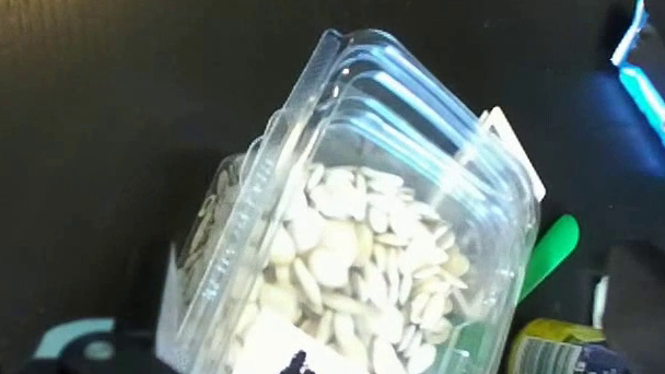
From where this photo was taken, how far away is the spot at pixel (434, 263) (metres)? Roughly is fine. 0.33 metres.
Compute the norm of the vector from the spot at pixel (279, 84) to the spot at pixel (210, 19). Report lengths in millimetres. 43 millimetres.
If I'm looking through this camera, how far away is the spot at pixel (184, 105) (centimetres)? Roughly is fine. 30 centimetres.
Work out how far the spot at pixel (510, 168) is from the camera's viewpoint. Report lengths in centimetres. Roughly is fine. 33 centimetres.
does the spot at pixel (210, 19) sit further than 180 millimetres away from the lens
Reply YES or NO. YES.
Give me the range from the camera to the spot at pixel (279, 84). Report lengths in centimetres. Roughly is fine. 34 centimetres.
